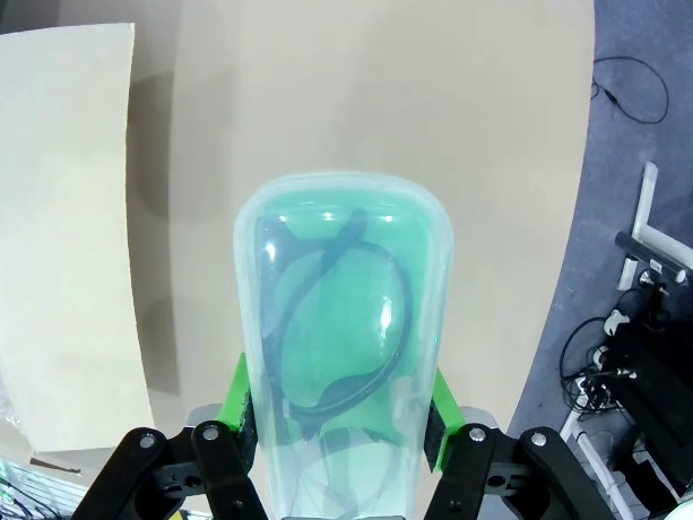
Operator: Less than 9 inches between the lens and the mint case at (341, 331)? Yes or no?
Robot: Yes.
Operator: Quick sanity check: pixel (106, 216) more than 6 inches out from the camera? Yes or no?
Robot: Yes.
Operator: Where along the depth axis is pixel (540, 28), counting from the camera?
Robot: 10.2 inches.
Operator: Distance from pixel (568, 267) to the mint case at (341, 331)?
Robot: 52.0 inches.
Operator: Is pixel (652, 277) more than 90 inches from where the picture was taken? Yes or no?
Robot: No.
